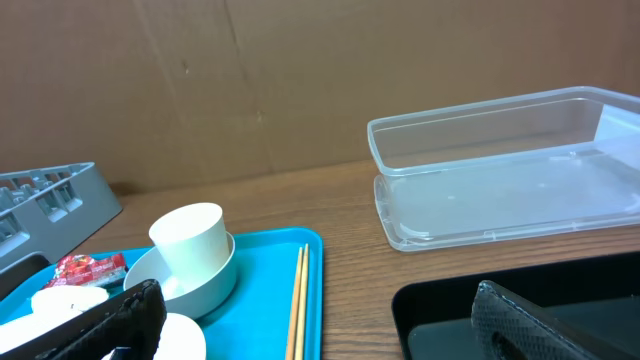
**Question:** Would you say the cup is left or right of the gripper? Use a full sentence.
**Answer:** For alignment with the cup, the direction of travel is left.

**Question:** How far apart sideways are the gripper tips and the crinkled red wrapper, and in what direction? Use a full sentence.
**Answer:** Measured sideways from the fingers, the position of the crinkled red wrapper is 30.1 centimeters to the left.

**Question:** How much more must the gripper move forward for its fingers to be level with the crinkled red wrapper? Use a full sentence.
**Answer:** The axial distance from the jaws to the crinkled red wrapper is 24.9 centimeters.

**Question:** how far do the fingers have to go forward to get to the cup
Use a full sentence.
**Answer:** In the gripper's forward direction, the gap from the tips to the cup measures 21.5 centimeters.

